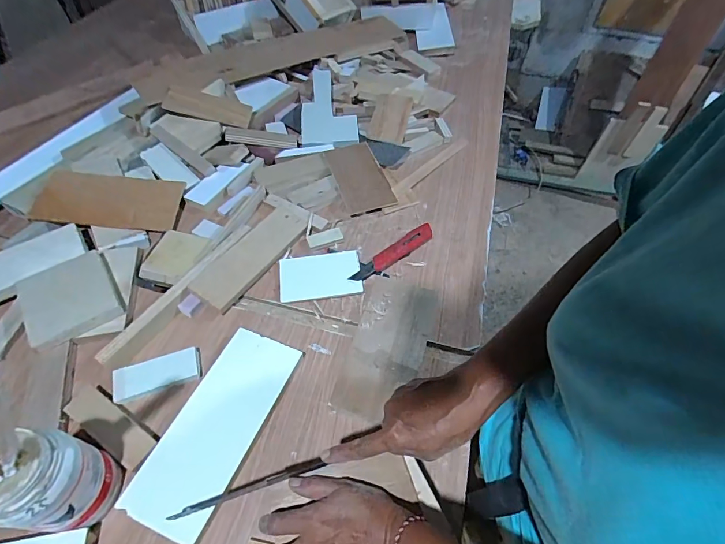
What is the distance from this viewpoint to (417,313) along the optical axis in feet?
1.842

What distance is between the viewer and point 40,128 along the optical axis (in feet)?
2.906

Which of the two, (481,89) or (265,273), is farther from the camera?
(481,89)

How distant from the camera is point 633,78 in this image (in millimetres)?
1826

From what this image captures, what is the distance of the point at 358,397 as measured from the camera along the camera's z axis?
0.483 metres

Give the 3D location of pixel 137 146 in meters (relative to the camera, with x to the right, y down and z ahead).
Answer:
(-0.441, -0.245, 0.774)

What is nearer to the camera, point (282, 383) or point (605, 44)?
point (282, 383)

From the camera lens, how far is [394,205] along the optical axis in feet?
2.282

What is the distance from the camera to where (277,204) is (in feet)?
2.224

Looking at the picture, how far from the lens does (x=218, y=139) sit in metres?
0.780

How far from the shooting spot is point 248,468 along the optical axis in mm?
454

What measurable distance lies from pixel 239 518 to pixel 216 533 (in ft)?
0.082

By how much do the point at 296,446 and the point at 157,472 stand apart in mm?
151

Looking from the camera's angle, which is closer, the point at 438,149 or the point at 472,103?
the point at 438,149

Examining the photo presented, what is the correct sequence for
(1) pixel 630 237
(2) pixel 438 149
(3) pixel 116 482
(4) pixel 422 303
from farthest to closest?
(2) pixel 438 149 > (4) pixel 422 303 > (3) pixel 116 482 > (1) pixel 630 237

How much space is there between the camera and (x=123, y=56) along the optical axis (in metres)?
1.052

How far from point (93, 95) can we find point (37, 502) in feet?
2.784

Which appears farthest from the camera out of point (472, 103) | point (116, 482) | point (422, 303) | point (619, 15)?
point (619, 15)

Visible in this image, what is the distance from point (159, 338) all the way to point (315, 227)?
0.288 m

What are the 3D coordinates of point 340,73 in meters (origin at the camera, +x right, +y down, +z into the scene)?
(-0.054, -0.485, 0.962)

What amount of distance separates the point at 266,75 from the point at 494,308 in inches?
43.05

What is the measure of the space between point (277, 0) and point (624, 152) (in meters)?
1.489

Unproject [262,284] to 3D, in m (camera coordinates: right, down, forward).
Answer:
(-0.153, 0.020, 0.602)
